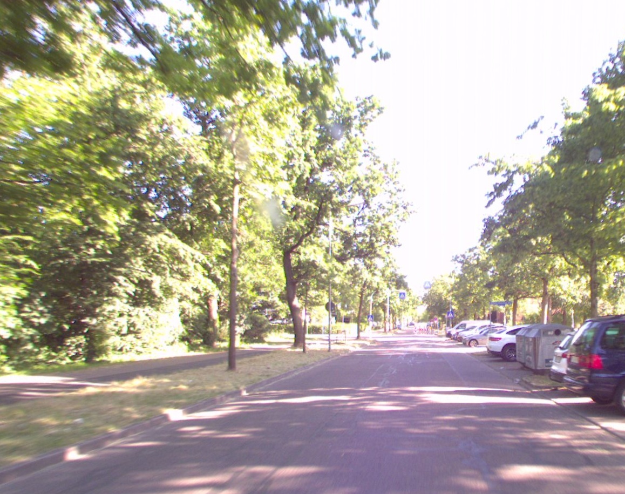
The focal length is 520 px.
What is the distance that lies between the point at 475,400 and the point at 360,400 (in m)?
2.42

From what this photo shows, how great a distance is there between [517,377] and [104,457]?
443 inches

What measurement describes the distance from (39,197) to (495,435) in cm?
1139

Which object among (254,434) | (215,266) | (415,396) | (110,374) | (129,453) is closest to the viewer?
(129,453)

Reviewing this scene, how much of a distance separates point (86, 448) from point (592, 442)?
6.93 m

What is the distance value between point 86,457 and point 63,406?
359 centimetres

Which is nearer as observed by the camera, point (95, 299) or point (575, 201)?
point (575, 201)

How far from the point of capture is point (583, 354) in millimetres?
8339

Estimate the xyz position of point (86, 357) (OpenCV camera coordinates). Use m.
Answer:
(-9.39, 4.83, 24.46)

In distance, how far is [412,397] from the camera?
35.6ft

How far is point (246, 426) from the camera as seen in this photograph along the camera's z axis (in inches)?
340

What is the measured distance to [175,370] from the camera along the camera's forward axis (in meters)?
17.8

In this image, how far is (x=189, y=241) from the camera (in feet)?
90.2

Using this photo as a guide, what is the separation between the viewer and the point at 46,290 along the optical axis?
2324 cm

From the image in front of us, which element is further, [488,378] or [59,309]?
[59,309]

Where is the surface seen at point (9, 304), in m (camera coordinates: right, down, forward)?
(-8.77, 1.86, 17.73)

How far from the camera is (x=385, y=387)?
41.6ft

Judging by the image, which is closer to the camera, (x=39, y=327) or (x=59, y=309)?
(x=39, y=327)

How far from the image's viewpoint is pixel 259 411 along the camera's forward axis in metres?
10.2

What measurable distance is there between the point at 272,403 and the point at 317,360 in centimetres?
1314

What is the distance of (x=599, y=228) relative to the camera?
11760 mm

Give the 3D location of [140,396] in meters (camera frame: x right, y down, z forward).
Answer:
(-3.59, 3.22, 11.91)

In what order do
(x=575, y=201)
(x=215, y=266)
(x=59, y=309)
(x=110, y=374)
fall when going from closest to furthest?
(x=575, y=201) → (x=110, y=374) → (x=59, y=309) → (x=215, y=266)
